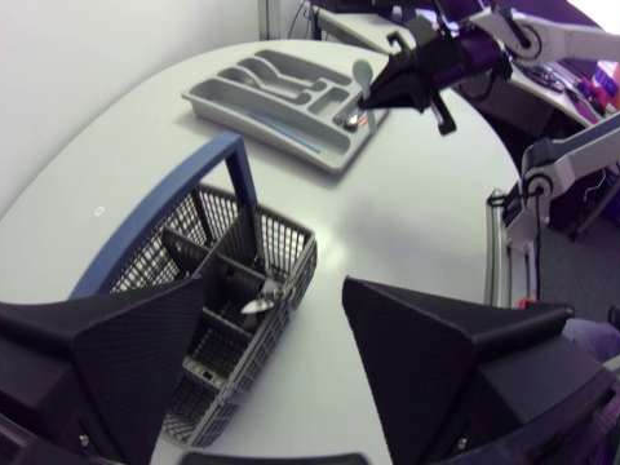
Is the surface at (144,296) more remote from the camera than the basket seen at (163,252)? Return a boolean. False
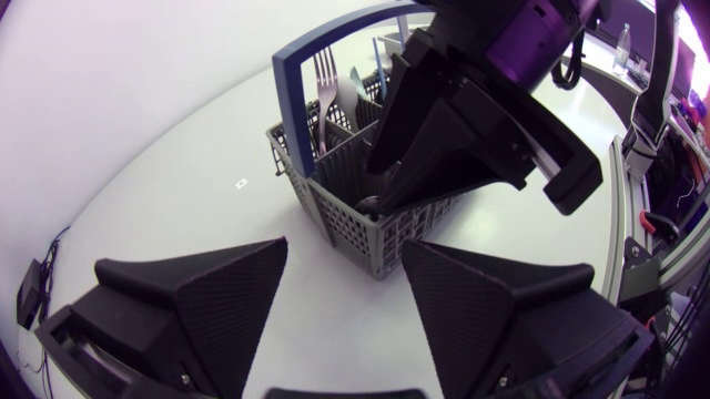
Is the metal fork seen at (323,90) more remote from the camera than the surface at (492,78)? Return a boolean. True
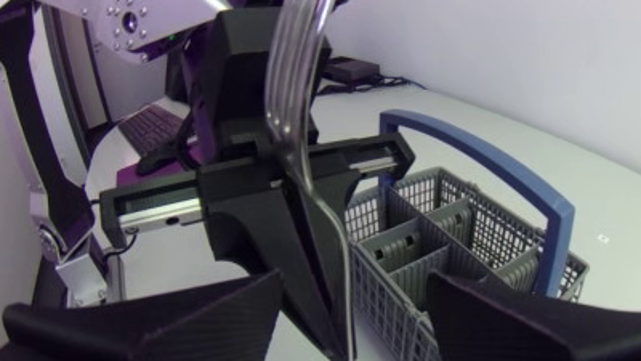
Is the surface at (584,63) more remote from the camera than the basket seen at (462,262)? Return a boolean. True
